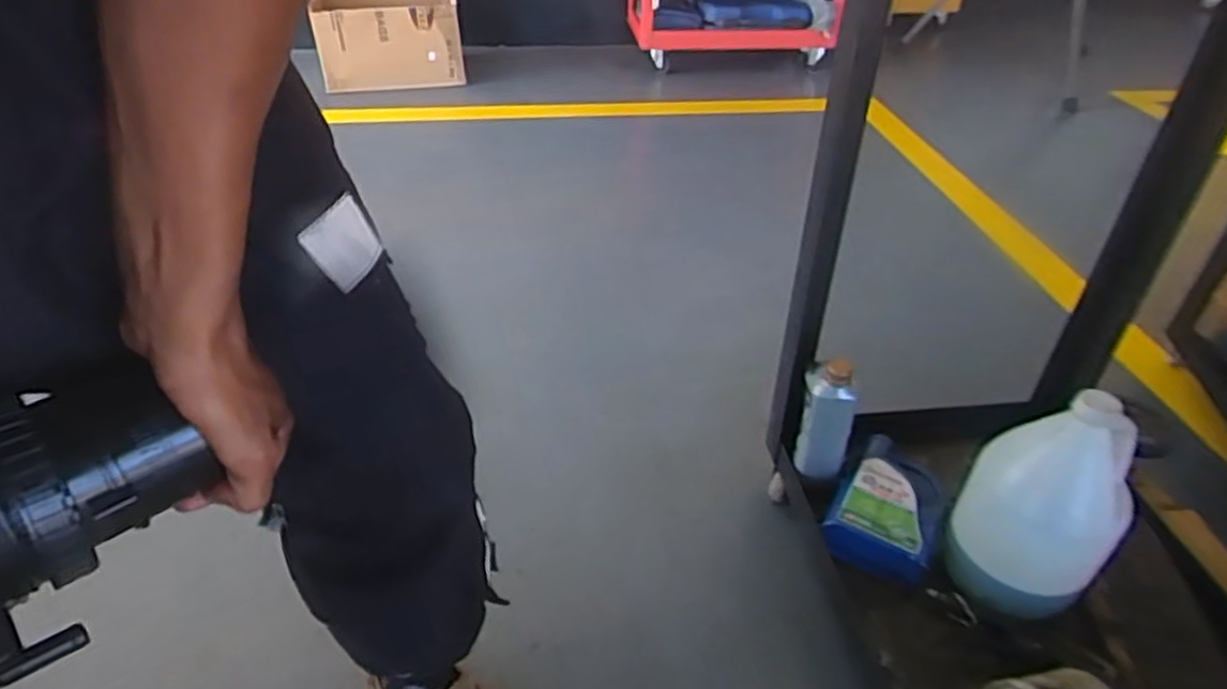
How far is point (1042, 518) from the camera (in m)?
0.823
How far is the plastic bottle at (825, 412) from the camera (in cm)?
99.3
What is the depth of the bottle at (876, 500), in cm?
101.6
